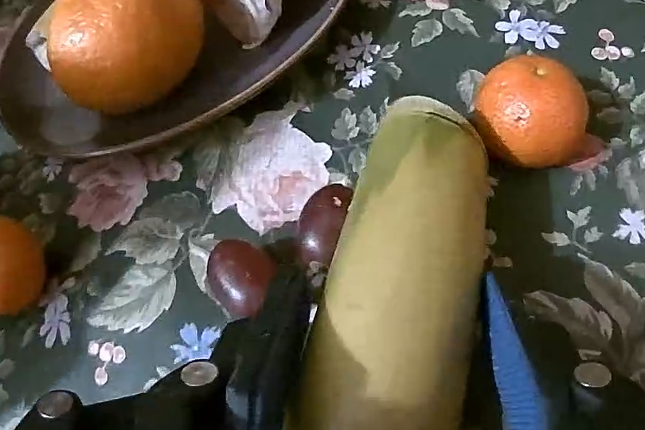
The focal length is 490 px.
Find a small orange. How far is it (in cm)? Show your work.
Position in the image: (531, 111)
Edge pixels: (522, 167), (539, 55)
Size in pixels = √((539 − 522)² + (167 − 55)²) = 113 px
Physical size ≈ 3.4 cm
Distance from the camera = focal length × physical size ÷ size in pixels = 490 × 3.4 ÷ 113 = 14.7 cm
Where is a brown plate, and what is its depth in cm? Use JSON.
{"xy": [230, 74], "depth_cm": 17.1}
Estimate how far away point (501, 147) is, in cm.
14.2
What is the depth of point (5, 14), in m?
0.23
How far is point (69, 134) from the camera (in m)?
0.15
